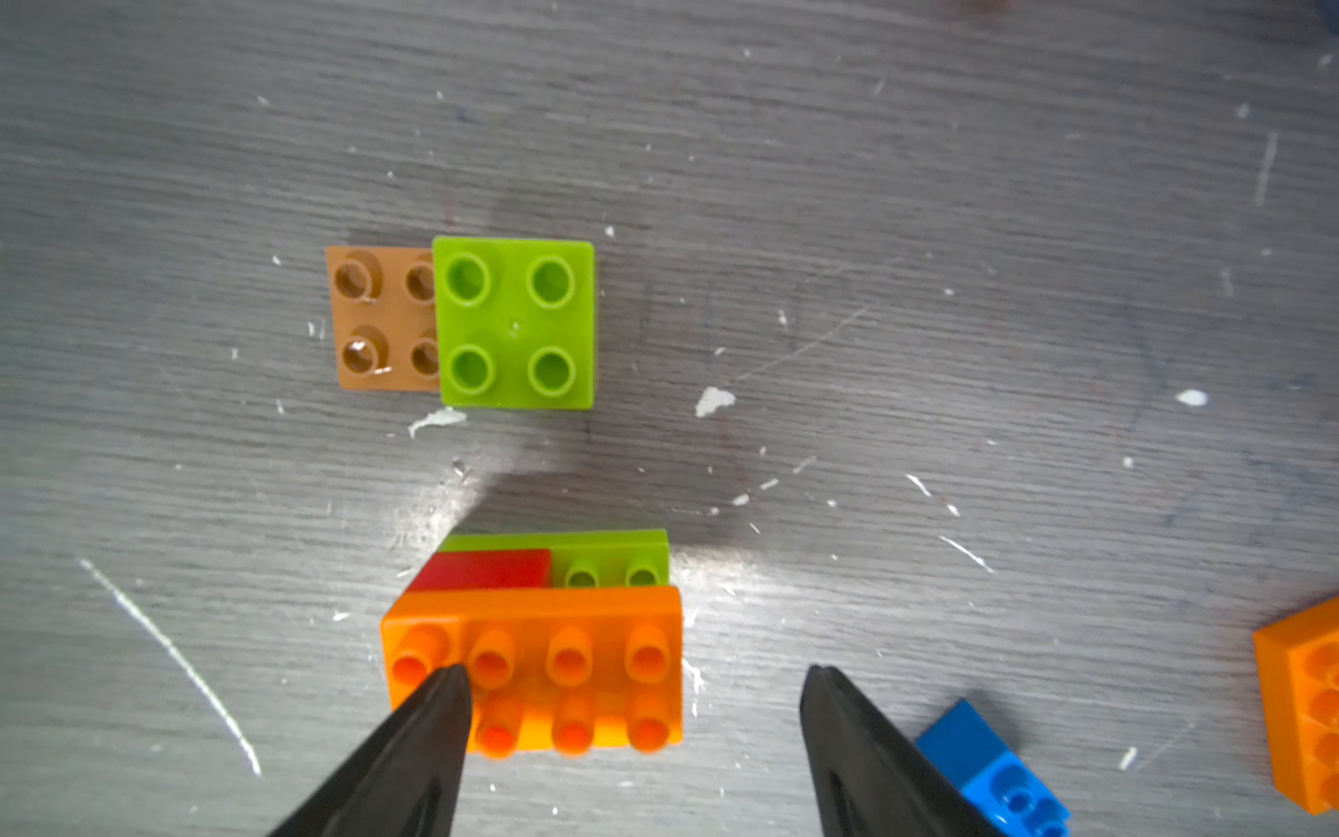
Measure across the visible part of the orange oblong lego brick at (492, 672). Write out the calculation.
Physical span: about 5.8 cm
Edge pixels: (388, 675), (678, 669)
Apparent span = sqrt((678 - 388)^2 + (675 - 669)^2) = 290 px
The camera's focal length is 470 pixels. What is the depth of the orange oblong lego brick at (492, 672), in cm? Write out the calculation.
Distance = focal length * physical span / apparent span = 470 * 5.8 / 290 = 9.4 cm
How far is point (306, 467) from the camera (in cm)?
12.7
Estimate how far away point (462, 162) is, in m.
0.113
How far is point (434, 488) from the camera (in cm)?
12.9
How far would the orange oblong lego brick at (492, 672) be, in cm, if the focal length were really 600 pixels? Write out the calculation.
Distance = focal length * physical span / apparent span = 600 * 5.8 / 290 = 12.0 cm
